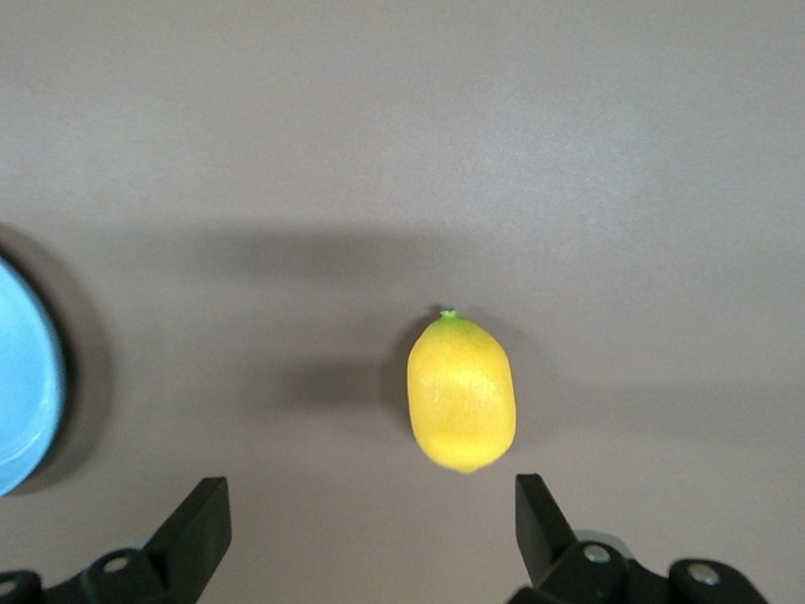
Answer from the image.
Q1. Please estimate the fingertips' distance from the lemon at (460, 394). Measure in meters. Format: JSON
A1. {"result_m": 0.091}

